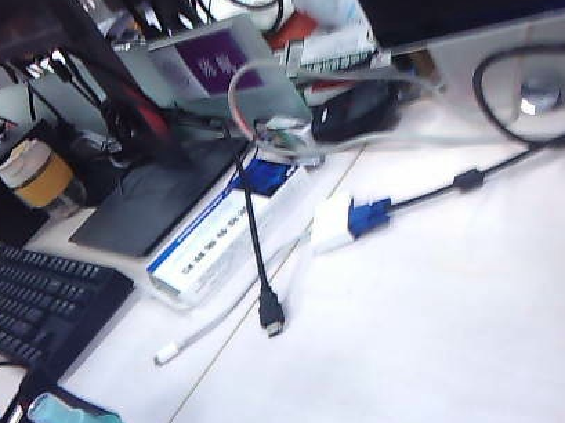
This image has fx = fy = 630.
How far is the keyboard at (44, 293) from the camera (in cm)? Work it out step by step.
Physical span ≈ 13.1 cm
Edge pixels: (1, 352), (70, 260)
Span in pixels = √((70 - 1)² + (352 - 260)²) = 115 px
Depth = focal length × physical span / span in pixels = 630 × 13.1 / 115 = 71.8 cm
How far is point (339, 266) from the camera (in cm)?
55.9
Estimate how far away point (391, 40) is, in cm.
37.4
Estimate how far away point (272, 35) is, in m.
0.82
